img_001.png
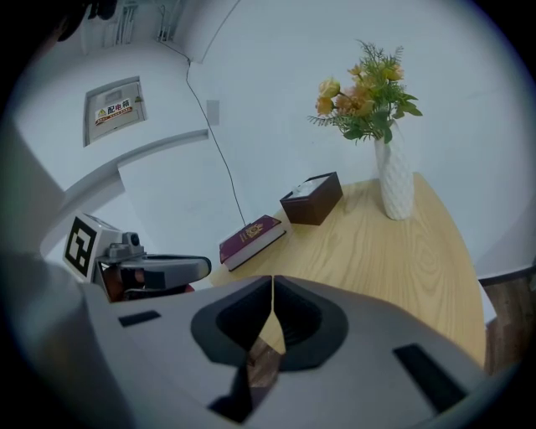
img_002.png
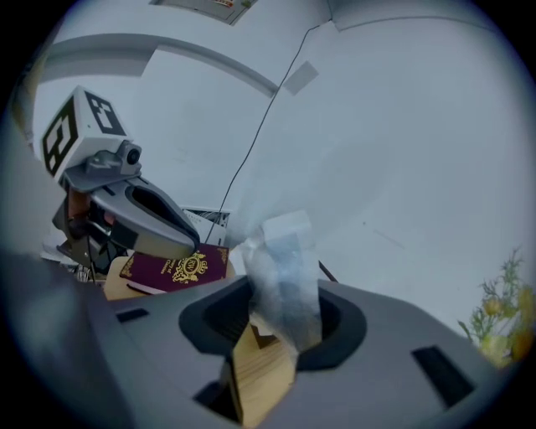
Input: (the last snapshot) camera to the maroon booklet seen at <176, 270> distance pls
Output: 21.6 centimetres
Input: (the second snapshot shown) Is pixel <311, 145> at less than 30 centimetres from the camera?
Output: No
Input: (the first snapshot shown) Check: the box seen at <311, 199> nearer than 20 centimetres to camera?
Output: No
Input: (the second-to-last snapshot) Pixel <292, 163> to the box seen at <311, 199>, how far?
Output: 37.8 centimetres
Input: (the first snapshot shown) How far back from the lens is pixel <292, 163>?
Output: 63.4 centimetres
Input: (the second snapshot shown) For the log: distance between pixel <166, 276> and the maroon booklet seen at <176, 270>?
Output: 2.6 centimetres
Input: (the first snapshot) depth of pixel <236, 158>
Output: 90.3 centimetres
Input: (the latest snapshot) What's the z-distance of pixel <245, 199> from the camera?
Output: 76.8 centimetres
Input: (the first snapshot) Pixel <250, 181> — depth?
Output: 94.5 centimetres
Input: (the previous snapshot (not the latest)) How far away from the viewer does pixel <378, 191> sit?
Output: 33.4 centimetres
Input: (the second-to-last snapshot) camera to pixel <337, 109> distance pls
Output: 15.8 centimetres
